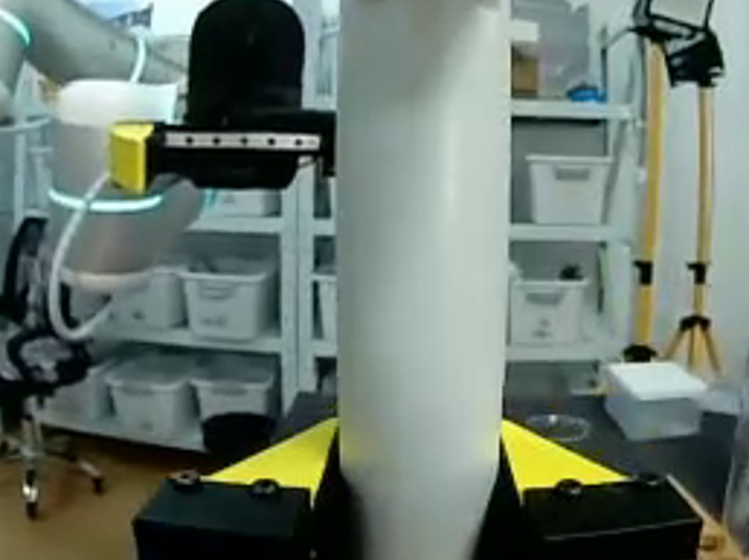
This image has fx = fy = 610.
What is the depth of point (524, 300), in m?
2.031
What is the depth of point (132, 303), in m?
2.034
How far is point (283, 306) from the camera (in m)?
2.046
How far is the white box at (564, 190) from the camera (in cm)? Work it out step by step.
Real span: about 25.4 cm
Endpoints: (532, 190), (605, 190)
Span in the image = 605 - 532 = 73 px
Distance from the camera = focal length * real span / span in the image = 610 * 25.4 / 73 = 212.2 cm
